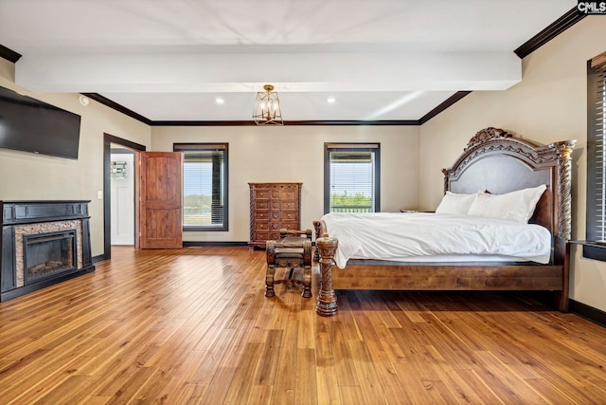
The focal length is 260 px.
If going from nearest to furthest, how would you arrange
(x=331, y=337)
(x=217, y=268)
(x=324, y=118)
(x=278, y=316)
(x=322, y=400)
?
1. (x=322, y=400)
2. (x=331, y=337)
3. (x=278, y=316)
4. (x=217, y=268)
5. (x=324, y=118)

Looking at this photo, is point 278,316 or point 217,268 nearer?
point 278,316

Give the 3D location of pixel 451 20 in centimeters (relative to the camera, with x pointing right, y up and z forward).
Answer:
(138, 169, 246)

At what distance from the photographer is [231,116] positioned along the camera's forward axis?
5.35 m

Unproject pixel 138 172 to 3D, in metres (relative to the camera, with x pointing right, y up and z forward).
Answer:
(-3.41, 0.63, 5.46)

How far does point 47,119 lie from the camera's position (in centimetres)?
342

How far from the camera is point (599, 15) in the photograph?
2225 millimetres

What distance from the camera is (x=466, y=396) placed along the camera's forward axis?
1388 mm

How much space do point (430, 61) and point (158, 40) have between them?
299 centimetres

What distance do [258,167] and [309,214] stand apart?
59.5 inches

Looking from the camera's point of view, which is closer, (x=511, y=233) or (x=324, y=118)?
(x=511, y=233)

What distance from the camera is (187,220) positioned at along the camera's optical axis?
5.91 metres

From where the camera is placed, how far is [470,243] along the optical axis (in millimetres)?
2449

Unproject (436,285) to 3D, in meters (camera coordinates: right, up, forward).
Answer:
(1.26, -0.77, 2.47)

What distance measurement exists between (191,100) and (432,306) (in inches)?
180

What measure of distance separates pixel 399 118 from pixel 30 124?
586cm

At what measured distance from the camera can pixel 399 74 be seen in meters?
3.04

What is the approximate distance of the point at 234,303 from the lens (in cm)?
264

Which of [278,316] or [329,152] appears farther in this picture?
[329,152]

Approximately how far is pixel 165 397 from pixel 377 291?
7.36 ft

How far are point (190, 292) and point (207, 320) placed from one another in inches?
31.4

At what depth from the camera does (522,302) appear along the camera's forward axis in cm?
271

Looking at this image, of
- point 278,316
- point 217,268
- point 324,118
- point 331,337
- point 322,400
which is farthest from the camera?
point 324,118
